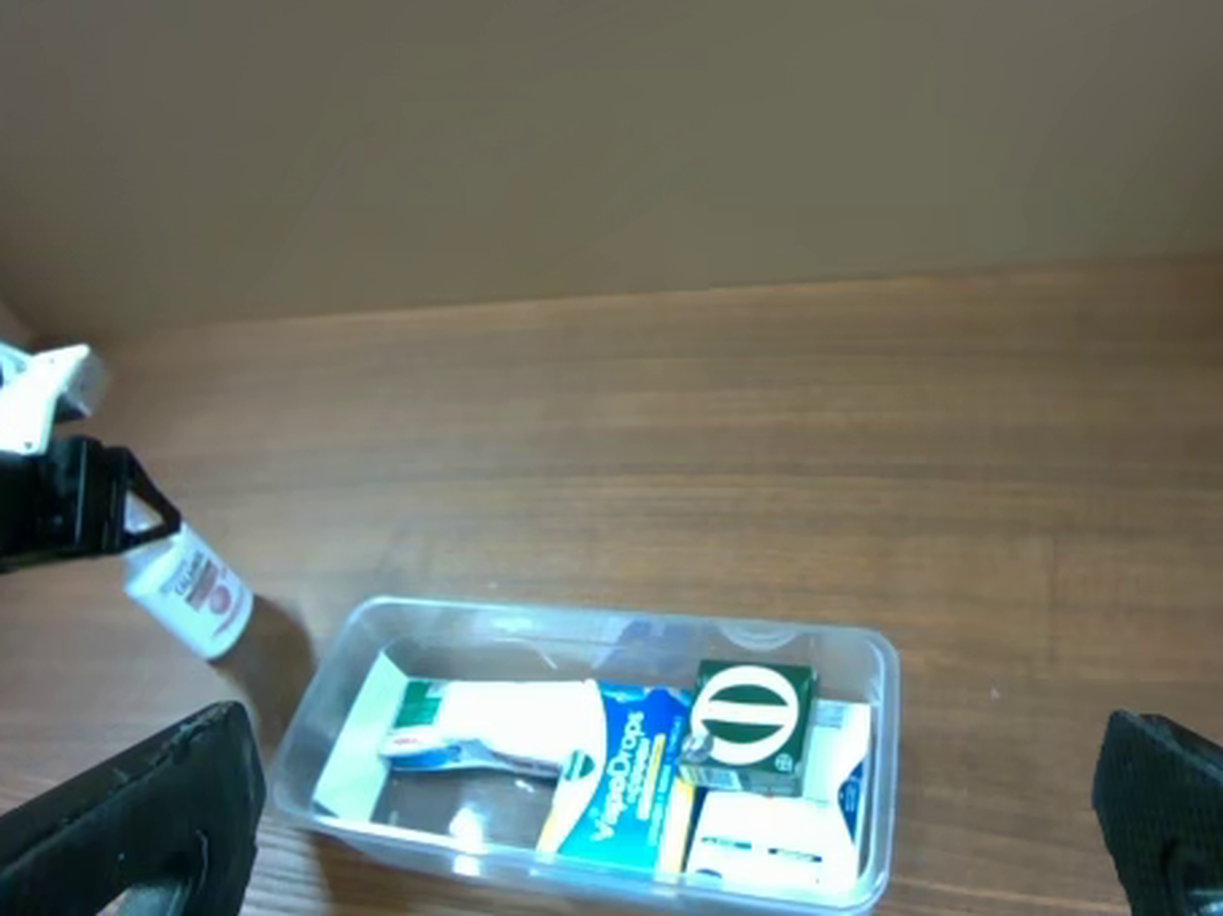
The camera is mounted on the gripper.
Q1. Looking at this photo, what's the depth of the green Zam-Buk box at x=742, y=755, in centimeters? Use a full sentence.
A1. The camera sees the green Zam-Buk box at x=742, y=755 at a depth of 43.4 cm.

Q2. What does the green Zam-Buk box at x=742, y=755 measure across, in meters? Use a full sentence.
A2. The breadth of the green Zam-Buk box at x=742, y=755 is about 0.060 m.

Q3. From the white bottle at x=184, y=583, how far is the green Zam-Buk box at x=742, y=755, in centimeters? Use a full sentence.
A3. The actual distance between the white bottle at x=184, y=583 and the green Zam-Buk box at x=742, y=755 is close to 40.5 cm.

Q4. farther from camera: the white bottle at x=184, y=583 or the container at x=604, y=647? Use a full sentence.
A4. Between the white bottle at x=184, y=583 and the container at x=604, y=647, the object deeper in the scene is the white bottle.

